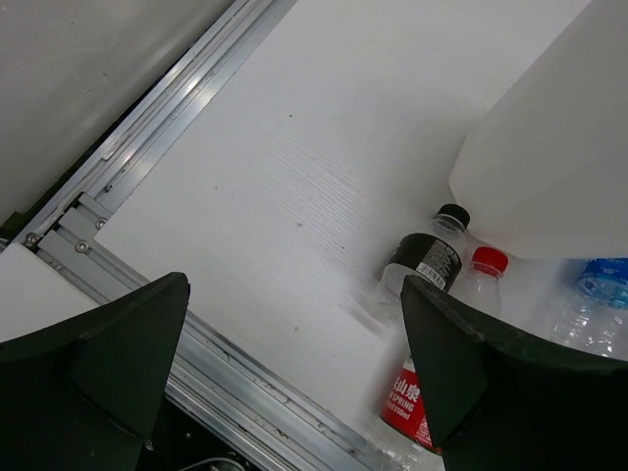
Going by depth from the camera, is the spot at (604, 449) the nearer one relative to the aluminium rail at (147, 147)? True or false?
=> True
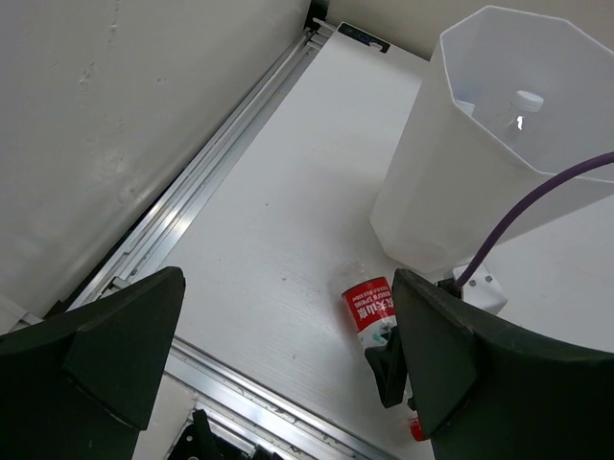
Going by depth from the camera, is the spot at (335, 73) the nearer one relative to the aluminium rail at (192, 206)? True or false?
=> False
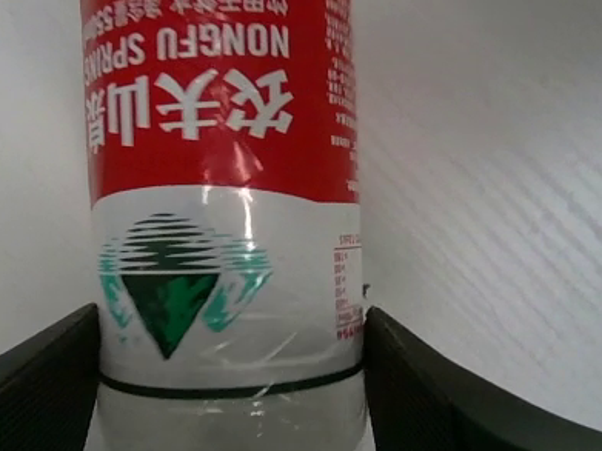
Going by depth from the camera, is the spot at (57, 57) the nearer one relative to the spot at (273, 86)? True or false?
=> False
